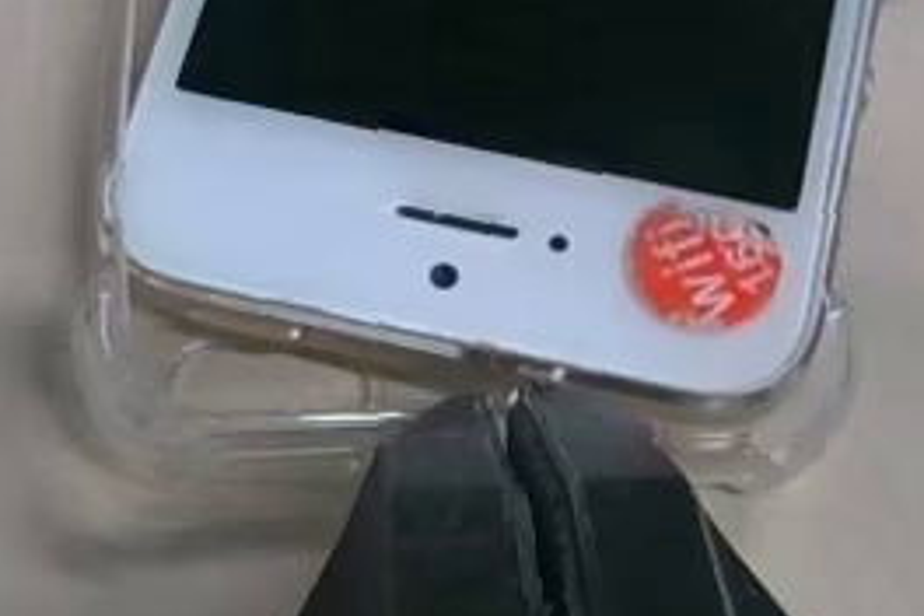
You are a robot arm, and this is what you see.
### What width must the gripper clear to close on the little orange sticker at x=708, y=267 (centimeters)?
1.2 cm

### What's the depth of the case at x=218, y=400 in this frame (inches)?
4.1 in

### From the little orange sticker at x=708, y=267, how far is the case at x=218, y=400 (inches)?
1.6 in

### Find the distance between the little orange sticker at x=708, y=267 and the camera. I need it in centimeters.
11.1 cm

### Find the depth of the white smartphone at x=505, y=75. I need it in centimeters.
11.4 cm

